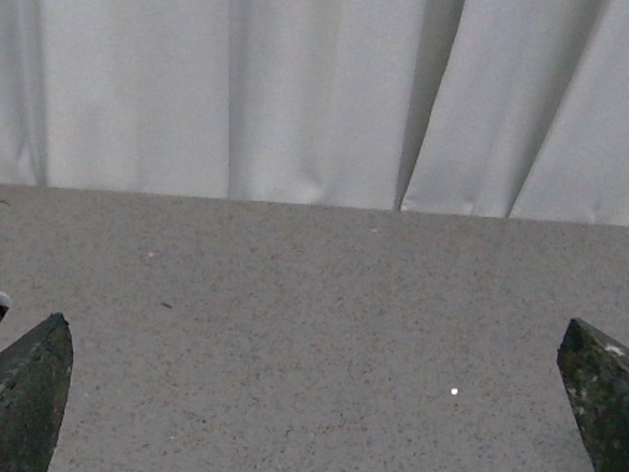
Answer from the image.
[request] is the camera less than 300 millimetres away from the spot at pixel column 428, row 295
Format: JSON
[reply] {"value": false}
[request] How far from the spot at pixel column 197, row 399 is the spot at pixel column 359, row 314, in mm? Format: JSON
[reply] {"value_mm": 167}
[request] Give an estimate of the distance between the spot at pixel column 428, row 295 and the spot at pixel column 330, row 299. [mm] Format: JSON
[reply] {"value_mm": 94}
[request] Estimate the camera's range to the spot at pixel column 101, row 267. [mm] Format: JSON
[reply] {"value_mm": 529}
